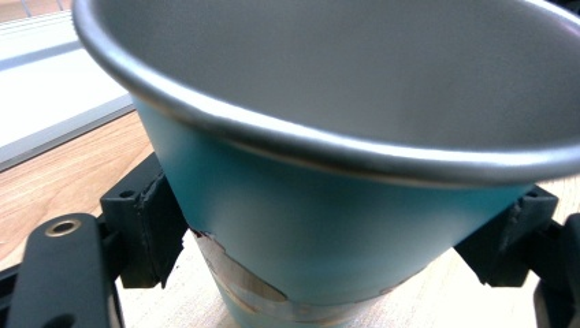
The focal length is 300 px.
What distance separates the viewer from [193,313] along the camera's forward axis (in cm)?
12.0

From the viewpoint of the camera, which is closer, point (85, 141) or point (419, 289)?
point (419, 289)

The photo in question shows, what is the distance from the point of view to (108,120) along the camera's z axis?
0.631 ft

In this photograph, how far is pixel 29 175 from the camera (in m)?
0.158

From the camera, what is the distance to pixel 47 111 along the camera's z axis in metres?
0.177

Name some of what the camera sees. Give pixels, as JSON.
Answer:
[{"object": "cup", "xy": [328, 205]}]

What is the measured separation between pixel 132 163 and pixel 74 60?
4.39 inches

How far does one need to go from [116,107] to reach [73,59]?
2.57 inches

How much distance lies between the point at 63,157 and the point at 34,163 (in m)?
0.013

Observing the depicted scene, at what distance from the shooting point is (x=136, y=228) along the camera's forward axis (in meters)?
0.068

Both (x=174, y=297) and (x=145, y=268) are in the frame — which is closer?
(x=145, y=268)

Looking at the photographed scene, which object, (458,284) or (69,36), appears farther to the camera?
(69,36)

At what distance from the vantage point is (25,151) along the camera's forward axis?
0.163 meters

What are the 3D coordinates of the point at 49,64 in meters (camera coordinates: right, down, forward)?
(-0.171, -0.071, 0.209)

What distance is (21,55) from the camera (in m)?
0.213

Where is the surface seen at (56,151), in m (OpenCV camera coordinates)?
(-0.136, -0.008, 0.171)

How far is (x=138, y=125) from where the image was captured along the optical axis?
0.635 feet

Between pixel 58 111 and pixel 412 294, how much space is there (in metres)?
0.220
